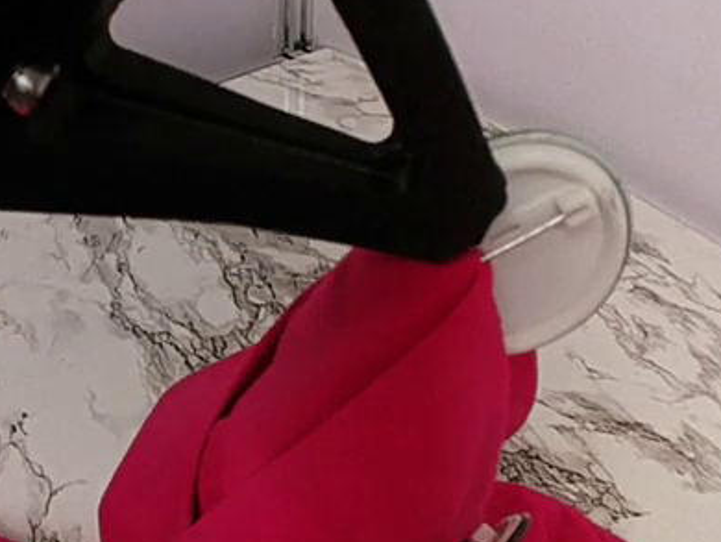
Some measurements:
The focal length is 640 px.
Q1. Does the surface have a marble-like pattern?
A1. Yes, it does.

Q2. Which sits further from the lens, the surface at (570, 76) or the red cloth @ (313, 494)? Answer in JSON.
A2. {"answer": "surface at (570, 76)"}

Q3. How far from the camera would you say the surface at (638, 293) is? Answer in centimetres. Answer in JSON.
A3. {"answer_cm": 42.7}

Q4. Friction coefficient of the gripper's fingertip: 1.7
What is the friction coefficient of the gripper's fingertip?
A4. The fingertip's friction coefficient is 1.7.

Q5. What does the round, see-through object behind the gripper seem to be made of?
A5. It seems to be made of clear glass or plastic.

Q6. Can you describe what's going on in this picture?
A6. A black gripper reaches in from the upper left and seems to be holding up a bunched piece of bright pinkish-red fabric. Behind it is a clear, round object, and the surface below has a white marble pattern with dark veins. A plain pale wall runs along the back.

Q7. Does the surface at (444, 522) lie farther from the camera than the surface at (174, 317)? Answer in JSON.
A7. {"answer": false}

